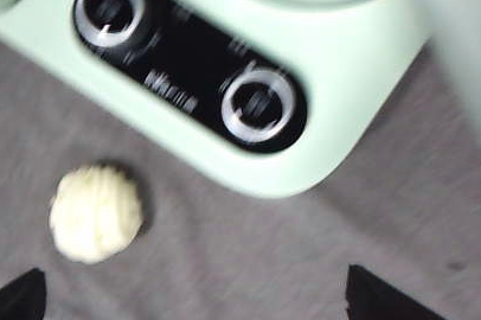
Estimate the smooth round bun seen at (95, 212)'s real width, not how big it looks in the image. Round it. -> 2 in
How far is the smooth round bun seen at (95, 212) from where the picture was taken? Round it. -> 12 in
